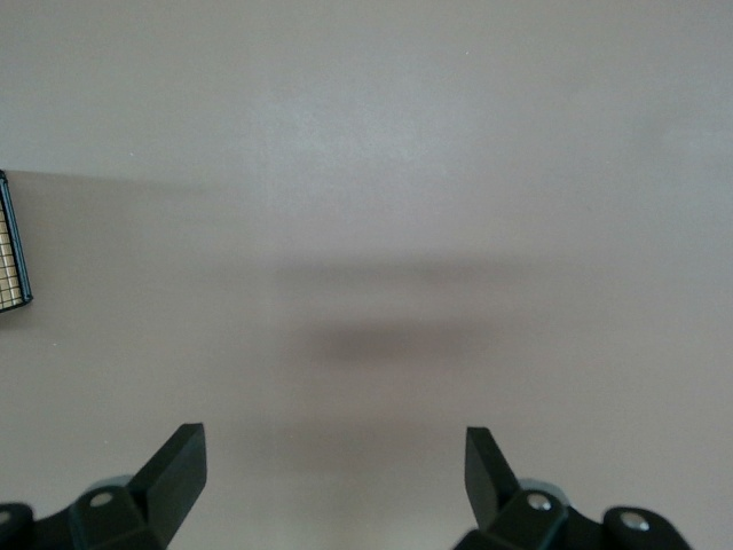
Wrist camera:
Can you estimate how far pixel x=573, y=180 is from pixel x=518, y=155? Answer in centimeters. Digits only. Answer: 7.0
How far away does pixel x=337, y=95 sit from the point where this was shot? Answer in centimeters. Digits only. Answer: 48.8
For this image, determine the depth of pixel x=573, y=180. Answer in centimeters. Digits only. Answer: 50.2
